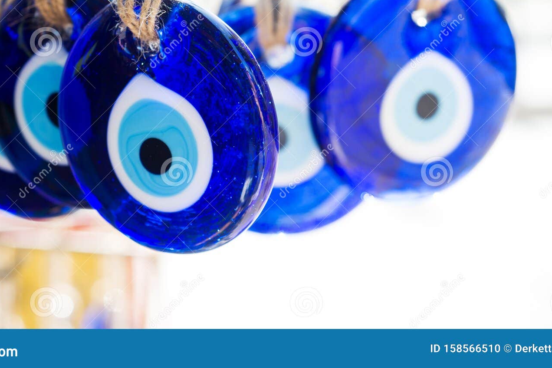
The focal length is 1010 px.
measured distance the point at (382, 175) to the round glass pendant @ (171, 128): 89 millimetres.
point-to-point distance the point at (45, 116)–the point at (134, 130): 57 millimetres.
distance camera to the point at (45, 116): 321 millimetres.
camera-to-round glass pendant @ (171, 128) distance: 271 millimetres.
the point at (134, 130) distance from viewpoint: 275 millimetres.
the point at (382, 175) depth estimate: 329 millimetres.
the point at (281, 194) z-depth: 340 millimetres.
